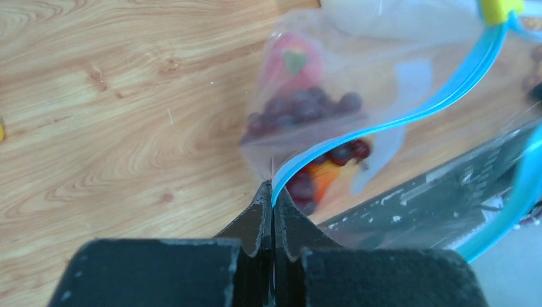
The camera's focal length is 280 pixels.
Estimate the camera's range to the point at (x=180, y=16). Measure in inches. Just the number.
14.4
Now find how far the point at (x=280, y=138) is from the point at (x=525, y=164). Measure in inches. Just the number.
15.1
Is it more than 9 in from the camera to the point at (x=286, y=21)?
Yep.
From the camera's point of view, is the point at (x=427, y=215) or the point at (x=1, y=89) farther away?
point at (x=427, y=215)
How far back from the lens is the point at (x=463, y=16)? Measure in inches. Just the number.
17.5
How far is the point at (x=280, y=138) from me, looking through this camera? Measure in inches. Just the number.
15.0
